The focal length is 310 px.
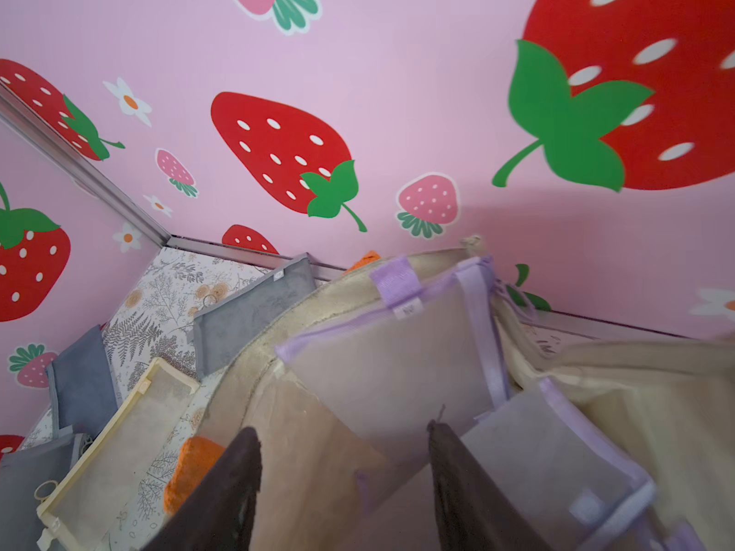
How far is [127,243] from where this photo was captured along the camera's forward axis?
64.5cm

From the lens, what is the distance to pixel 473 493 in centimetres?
7.1

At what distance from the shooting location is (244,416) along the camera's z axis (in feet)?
0.686

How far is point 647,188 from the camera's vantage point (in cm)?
24.8

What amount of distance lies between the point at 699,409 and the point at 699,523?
6.8 centimetres

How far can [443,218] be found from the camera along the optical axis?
347 mm

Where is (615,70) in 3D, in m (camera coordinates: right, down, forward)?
(0.147, -0.114, 0.195)

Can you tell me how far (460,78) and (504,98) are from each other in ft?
0.113

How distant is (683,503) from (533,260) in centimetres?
20.7

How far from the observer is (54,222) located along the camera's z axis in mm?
528

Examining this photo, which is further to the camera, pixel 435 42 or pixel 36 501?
pixel 36 501

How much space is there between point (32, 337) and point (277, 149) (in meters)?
0.599

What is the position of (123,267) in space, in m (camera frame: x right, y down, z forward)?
(-0.549, -0.017, 0.647)

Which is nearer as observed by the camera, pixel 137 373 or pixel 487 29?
pixel 487 29

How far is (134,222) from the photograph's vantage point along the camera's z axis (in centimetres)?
64.2

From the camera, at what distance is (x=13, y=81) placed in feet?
1.354

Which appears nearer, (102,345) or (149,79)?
(149,79)
